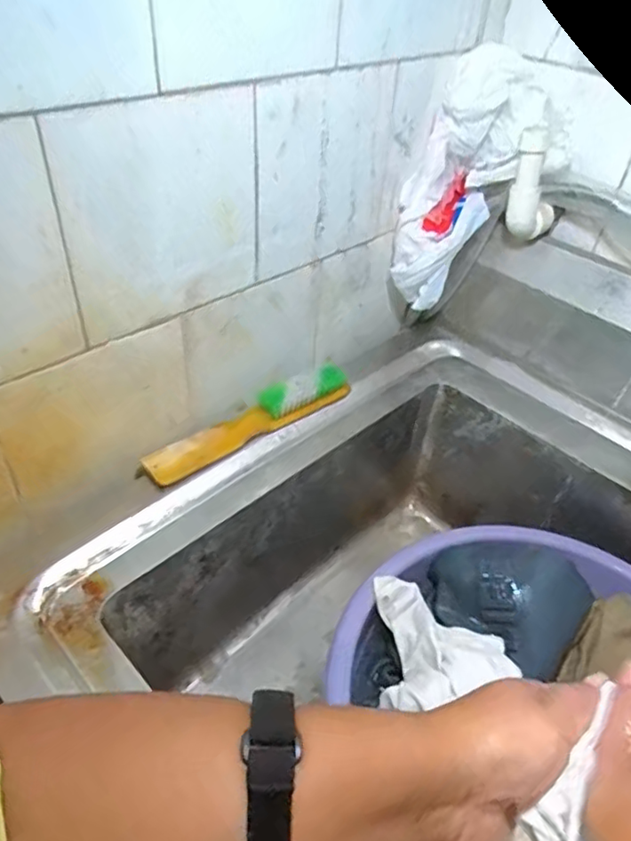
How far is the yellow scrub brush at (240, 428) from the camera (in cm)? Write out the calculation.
Opposite edges: (144, 474), (344, 372)
True size parallel to the image plane ≈ 19.8 cm
Size in the image = √((344 - 144)² + (474 - 372)²) = 225 px
Focal length ≈ 590 px
Depth = focal length · true size / size in the image = 590 · 19.8 / 225 = 51.9 cm
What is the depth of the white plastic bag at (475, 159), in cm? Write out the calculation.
Opposite edges: (553, 100), (389, 279)
True size parallel to the image plane ≈ 22.5 cm
Size in the image = √((553 - 389)² + (279 - 100)²) = 243 px
Depth = focal length · true size / size in the image = 590 · 22.5 / 243 = 54.6 cm
